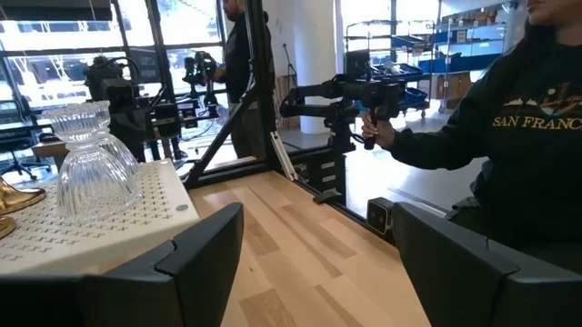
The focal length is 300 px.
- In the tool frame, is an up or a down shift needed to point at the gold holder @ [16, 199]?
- down
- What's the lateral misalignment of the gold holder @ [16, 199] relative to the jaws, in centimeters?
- left by 29.2cm
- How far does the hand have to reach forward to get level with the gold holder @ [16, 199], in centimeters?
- 17.0cm
